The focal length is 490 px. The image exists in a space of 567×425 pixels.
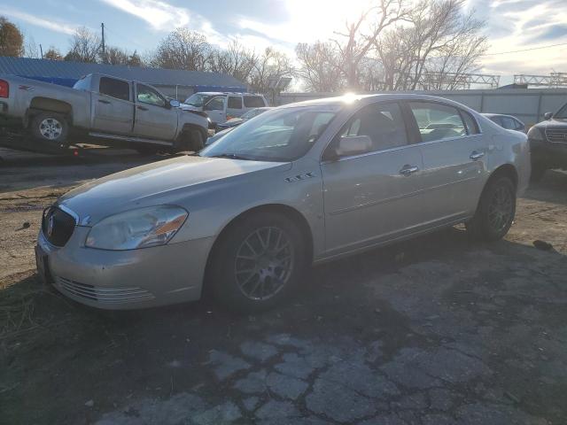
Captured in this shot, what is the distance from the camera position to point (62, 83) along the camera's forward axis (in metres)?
32.2

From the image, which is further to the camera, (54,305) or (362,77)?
(362,77)

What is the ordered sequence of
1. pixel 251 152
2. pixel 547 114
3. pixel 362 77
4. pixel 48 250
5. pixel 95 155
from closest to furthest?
pixel 48 250 < pixel 251 152 < pixel 547 114 < pixel 95 155 < pixel 362 77

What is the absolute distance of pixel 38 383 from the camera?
265 cm

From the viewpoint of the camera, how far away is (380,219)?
4043mm

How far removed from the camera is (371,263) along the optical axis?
4578 millimetres

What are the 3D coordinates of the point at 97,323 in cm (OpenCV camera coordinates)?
(-126, 75, 332)

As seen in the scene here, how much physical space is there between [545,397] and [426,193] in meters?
2.18

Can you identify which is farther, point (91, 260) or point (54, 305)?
point (54, 305)

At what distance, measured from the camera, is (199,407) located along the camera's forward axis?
243 centimetres

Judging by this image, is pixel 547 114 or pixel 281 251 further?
pixel 547 114

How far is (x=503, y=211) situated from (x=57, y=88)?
918 centimetres

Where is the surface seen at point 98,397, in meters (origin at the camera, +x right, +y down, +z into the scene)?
(-0.96, 0.96, 2.53)

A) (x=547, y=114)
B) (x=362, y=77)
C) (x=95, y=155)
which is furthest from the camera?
(x=362, y=77)

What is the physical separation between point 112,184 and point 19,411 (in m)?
1.68

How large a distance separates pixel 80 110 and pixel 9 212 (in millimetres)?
5082

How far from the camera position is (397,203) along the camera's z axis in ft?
13.6

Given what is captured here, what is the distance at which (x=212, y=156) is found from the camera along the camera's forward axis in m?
4.25

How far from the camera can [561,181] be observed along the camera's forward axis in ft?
32.3

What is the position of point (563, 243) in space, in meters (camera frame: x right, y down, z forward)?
(2.97, 0.33, 5.18)

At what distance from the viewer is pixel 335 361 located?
9.36 feet

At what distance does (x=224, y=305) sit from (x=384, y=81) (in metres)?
48.0

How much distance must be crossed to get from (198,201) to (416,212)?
2.11m
